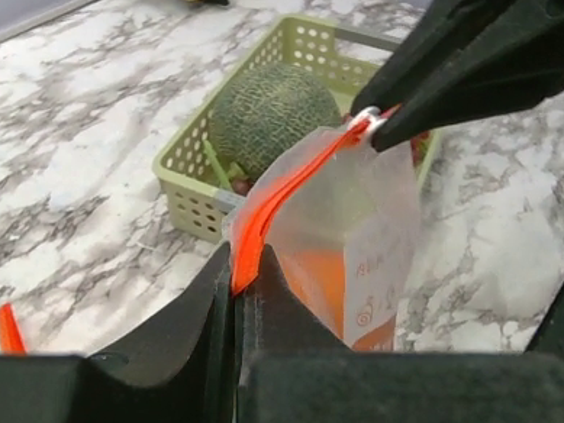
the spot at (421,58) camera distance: 8.2 inches.
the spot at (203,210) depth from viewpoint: 18.6 inches.
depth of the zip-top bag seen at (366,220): 8.7 inches.
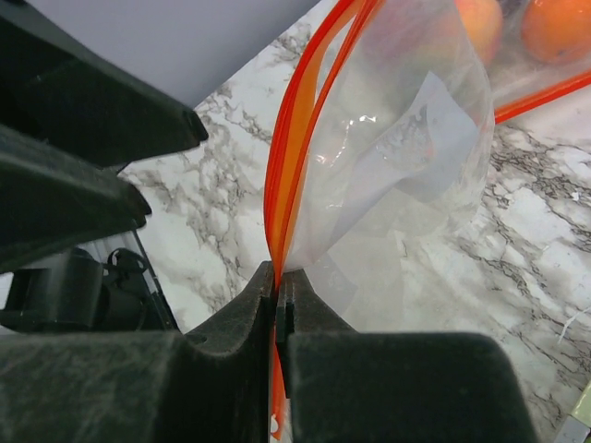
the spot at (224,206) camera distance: 18.5 inches.
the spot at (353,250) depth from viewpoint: 15.0 inches.
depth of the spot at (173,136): 5.2 inches.
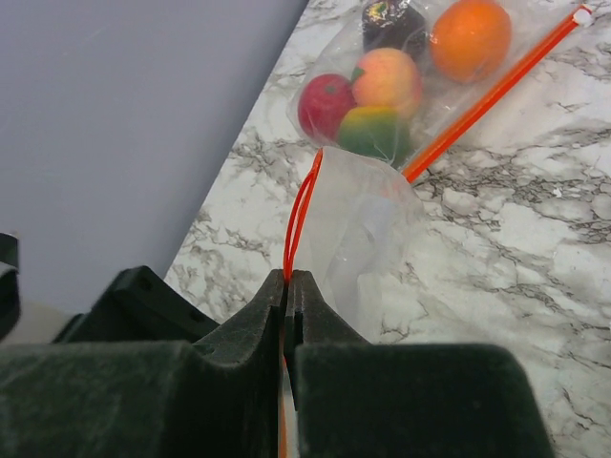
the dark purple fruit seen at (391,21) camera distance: 15.4 inches.
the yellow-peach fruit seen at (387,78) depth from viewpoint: 14.9 inches.
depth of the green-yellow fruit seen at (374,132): 14.6 inches.
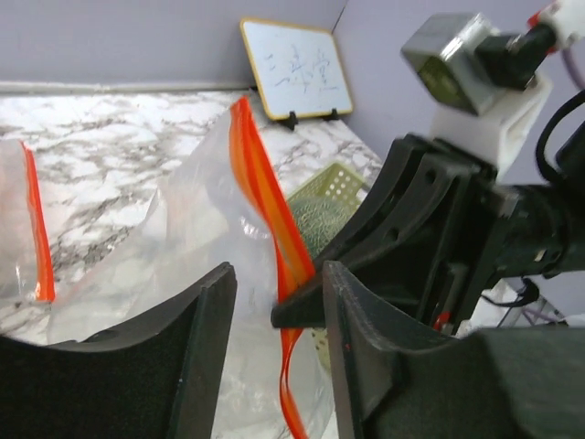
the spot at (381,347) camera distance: 2.5 inches.
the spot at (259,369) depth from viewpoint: 16.2 inches.
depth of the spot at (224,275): 5.1 inches.
